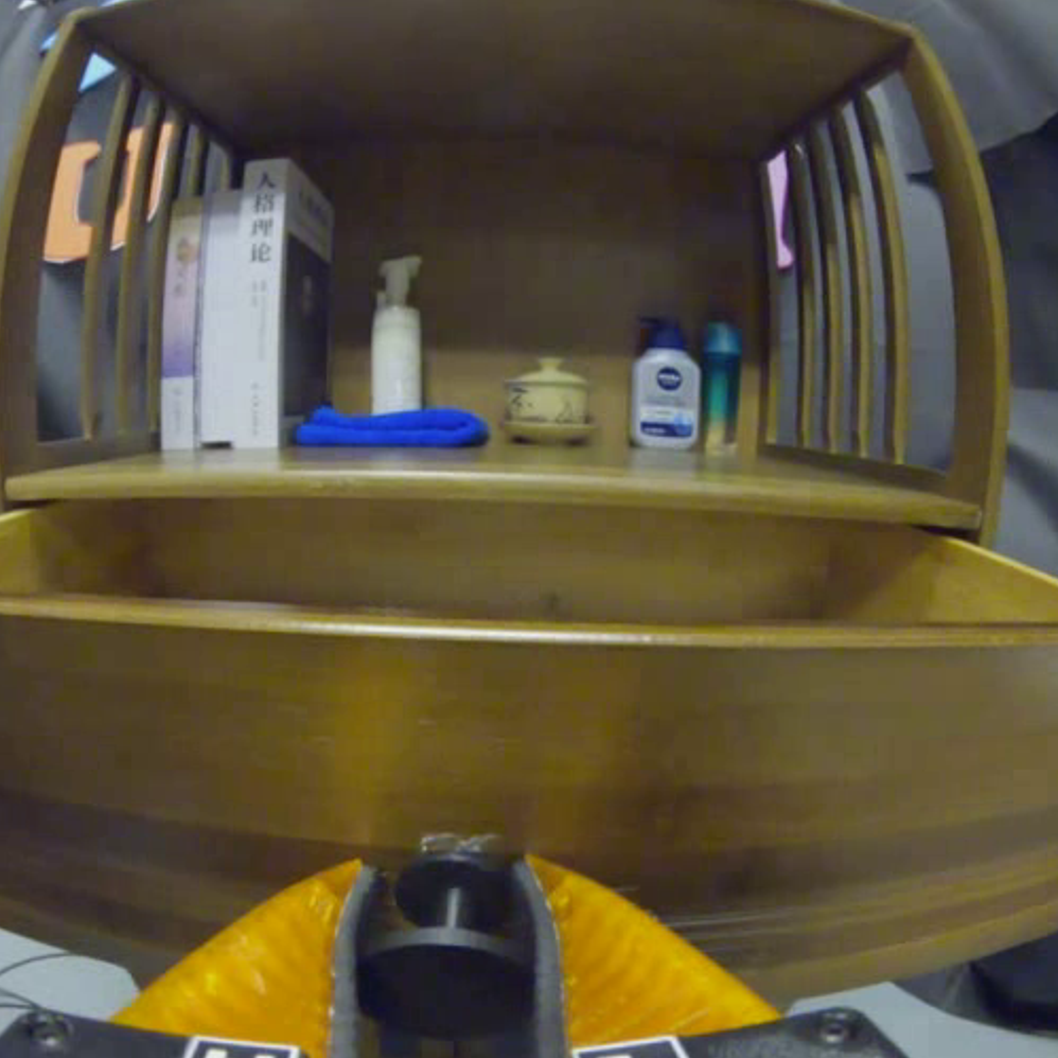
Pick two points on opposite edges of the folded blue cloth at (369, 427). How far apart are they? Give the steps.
True span: about 14.2 cm
Opposite edges: (297, 428), (486, 426)
Span in the image = sqrt((486 - 297)^2 + (428 - 426)^2) = 189 px
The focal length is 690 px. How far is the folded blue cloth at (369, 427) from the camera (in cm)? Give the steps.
Depth = focal length * true span / span in the image = 690 * 14.2 / 189 = 51.8 cm
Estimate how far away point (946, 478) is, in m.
0.311
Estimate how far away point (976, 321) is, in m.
0.258
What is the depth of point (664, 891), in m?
0.144
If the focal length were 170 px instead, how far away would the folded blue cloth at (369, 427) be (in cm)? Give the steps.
Depth = focal length * true span / span in the image = 170 * 14.2 / 189 = 12.8 cm
